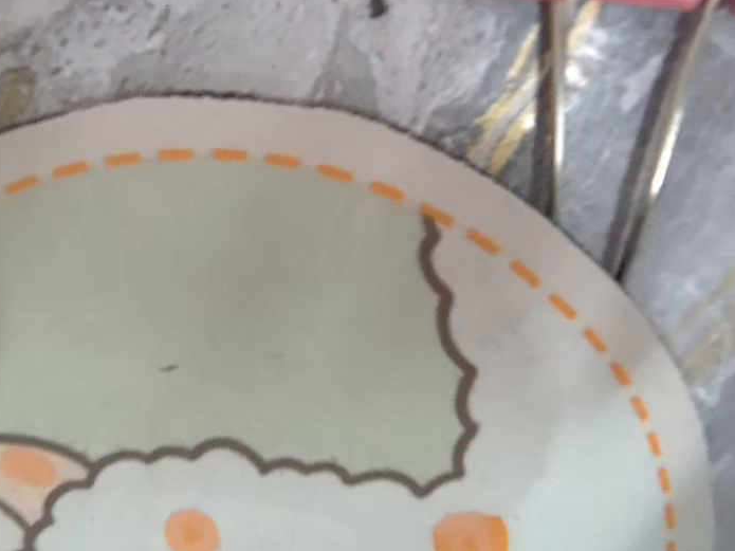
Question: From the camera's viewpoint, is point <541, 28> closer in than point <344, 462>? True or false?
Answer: True

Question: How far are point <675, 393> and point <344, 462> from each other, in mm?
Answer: 57

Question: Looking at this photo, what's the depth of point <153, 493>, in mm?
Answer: 127

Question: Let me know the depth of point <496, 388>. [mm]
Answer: 122

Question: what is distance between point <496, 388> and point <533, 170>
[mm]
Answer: 35

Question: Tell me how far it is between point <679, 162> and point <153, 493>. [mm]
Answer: 101

